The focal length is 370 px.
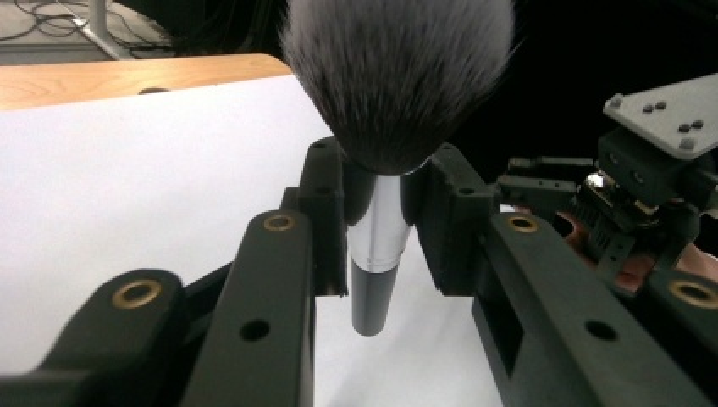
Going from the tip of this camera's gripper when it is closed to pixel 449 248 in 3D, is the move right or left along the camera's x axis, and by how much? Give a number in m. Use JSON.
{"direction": "right", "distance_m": 0.018}

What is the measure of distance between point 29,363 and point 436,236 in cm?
20.2

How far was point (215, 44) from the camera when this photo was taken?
1.673 m

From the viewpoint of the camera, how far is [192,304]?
71mm

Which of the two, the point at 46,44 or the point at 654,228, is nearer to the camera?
the point at 654,228

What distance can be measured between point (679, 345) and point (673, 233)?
19.0 centimetres

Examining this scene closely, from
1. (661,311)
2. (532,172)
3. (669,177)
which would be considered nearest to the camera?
(661,311)

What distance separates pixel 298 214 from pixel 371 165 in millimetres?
23

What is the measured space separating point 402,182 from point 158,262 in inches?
7.92

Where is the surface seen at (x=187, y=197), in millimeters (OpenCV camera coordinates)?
(-135, -5, 287)

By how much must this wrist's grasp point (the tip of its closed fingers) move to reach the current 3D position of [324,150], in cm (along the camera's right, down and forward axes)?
(-1.5, -1.1, 0.2)

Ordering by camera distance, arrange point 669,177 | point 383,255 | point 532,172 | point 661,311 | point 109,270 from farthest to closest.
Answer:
point 532,172 → point 109,270 → point 669,177 → point 383,255 → point 661,311

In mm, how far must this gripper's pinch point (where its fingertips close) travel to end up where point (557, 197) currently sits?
180

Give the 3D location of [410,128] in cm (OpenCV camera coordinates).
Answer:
(1.1, -1.7, 8.2)

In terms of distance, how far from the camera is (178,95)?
0.387m

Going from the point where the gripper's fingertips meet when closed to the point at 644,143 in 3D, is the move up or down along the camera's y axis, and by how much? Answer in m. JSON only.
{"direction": "up", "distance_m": 0.030}

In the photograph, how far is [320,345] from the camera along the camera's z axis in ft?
0.786

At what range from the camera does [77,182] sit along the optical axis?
0.840ft

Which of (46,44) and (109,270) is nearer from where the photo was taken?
(109,270)

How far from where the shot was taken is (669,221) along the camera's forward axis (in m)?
0.204

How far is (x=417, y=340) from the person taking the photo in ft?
0.901

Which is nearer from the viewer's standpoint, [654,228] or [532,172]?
[654,228]

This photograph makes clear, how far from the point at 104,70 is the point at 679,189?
1.701ft

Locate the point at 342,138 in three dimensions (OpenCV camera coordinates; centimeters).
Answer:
(-0.4, -1.6, 8.7)

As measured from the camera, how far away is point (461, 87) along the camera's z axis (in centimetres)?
7.6

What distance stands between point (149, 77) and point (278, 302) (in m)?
0.467

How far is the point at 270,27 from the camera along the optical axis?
1.457 m
